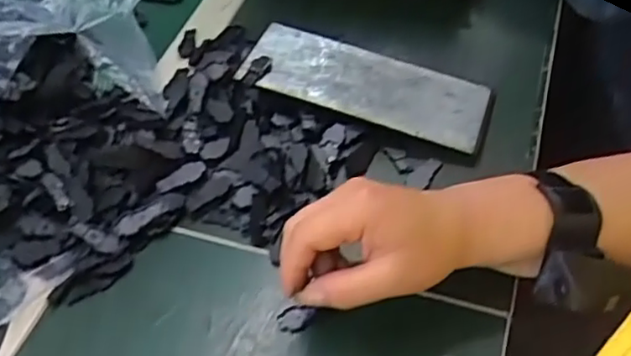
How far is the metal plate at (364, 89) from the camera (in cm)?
52.2
